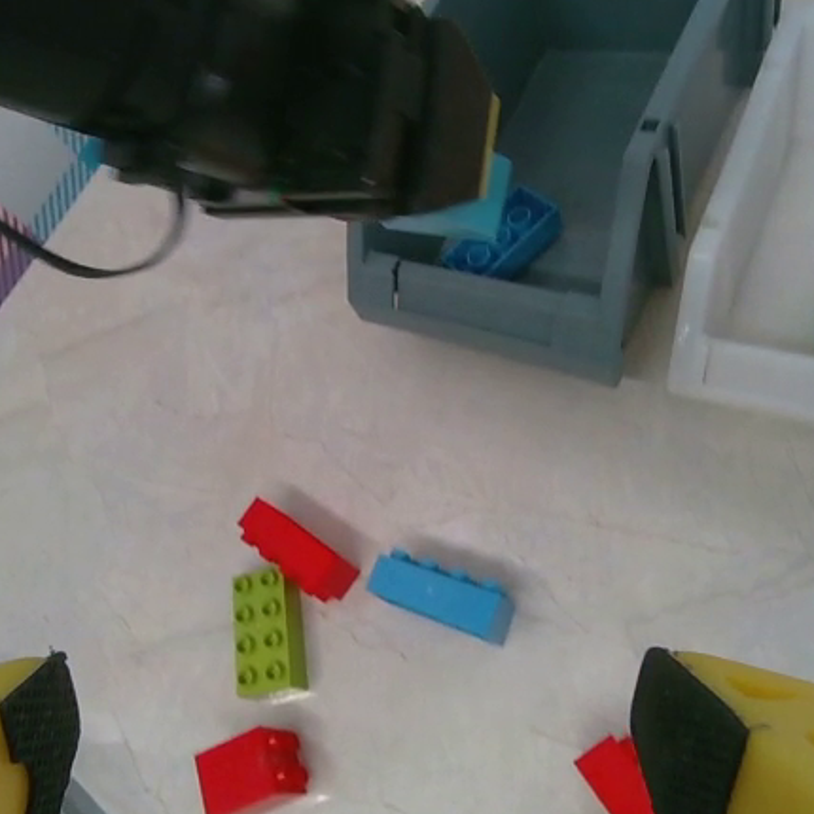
Is the width of the red lego at (298, 548) above 0.5 in? Return a boolean.
True
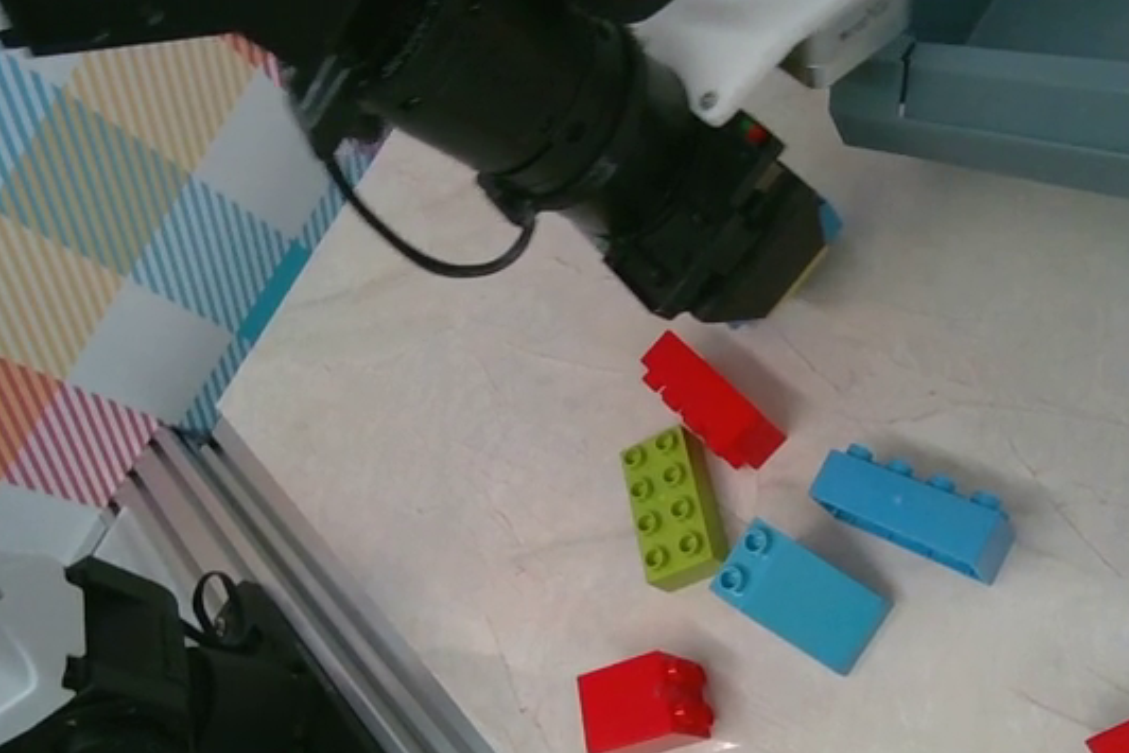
Is the width of the green lego at (673, 505) above 1 in? Return a boolean.
True
